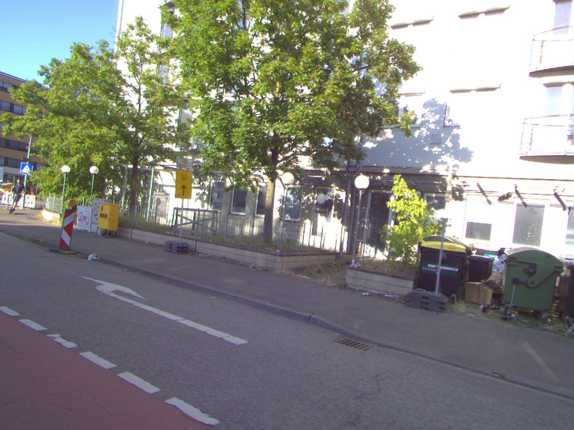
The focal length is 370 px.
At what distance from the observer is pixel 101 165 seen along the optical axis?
20.1 m

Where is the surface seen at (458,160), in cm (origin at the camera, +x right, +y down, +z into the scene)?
(636, -197, 1352)

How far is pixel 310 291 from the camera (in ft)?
27.9

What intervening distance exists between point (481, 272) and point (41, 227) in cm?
1724

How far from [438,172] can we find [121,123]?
12.2 meters

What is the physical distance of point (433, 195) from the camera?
14.0 metres

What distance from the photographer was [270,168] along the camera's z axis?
429 inches

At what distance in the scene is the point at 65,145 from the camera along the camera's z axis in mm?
19971

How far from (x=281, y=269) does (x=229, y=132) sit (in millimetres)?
4008

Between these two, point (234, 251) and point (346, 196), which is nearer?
point (234, 251)

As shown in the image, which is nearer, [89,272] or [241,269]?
[89,272]

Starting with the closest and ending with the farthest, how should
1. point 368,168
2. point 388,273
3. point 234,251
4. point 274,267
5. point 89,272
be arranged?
point 89,272, point 388,273, point 274,267, point 234,251, point 368,168

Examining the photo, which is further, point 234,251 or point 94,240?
point 94,240

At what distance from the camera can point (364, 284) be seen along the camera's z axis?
351 inches

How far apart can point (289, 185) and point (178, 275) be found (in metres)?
3.79

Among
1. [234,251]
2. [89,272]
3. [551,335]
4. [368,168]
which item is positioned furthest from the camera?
[368,168]

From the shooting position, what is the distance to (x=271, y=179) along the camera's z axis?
12.4 metres

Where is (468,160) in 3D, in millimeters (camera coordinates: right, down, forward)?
(6653, -1924, 13311)

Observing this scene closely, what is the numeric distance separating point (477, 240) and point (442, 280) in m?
6.22

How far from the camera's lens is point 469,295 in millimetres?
8824

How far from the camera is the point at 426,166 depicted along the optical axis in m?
14.1

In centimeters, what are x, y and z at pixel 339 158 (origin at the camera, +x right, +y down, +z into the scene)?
(200, -207, 1415)

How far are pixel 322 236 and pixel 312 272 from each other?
9.52ft
